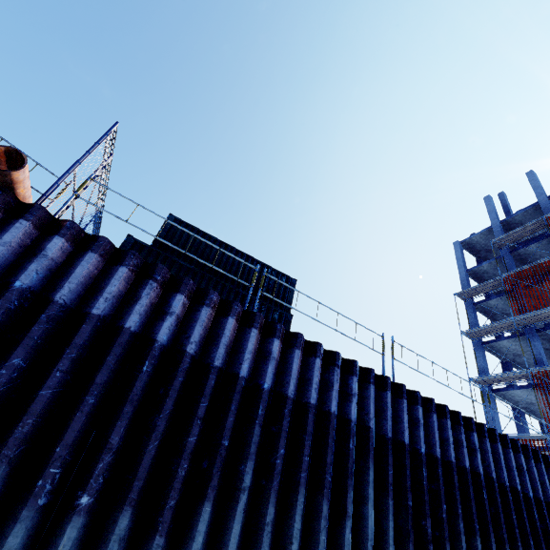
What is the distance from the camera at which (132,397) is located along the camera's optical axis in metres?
4.20

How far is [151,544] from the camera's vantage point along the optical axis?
3.70m

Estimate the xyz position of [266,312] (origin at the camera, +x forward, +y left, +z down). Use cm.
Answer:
(1060, 32, 130)

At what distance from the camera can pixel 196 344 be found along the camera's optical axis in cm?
502

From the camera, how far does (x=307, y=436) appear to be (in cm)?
537

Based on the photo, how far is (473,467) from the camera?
7428mm

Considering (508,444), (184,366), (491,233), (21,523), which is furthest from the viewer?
(491,233)

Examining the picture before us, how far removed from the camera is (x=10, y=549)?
3.08m

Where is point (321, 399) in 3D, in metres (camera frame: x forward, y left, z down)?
(6.01, -0.90, 2.43)

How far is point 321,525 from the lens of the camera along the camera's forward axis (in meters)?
4.87

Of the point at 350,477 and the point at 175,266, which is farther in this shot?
the point at 175,266

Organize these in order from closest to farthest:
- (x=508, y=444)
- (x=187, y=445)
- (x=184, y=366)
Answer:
(x=187, y=445) < (x=184, y=366) < (x=508, y=444)

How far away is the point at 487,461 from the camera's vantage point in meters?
7.72

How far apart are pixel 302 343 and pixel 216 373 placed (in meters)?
1.98

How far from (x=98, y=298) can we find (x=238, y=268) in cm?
808

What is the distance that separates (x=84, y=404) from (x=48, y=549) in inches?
56.4

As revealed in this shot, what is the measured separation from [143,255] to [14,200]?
4654 millimetres

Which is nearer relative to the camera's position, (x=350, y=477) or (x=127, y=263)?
(x=127, y=263)

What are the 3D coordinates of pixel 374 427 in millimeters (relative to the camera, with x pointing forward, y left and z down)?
(6299, -1996, 3097)

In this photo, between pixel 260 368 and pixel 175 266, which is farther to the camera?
pixel 175 266

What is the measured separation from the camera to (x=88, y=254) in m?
4.66

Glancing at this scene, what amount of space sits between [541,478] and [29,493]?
11.8 meters

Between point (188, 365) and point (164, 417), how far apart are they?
2.57 ft
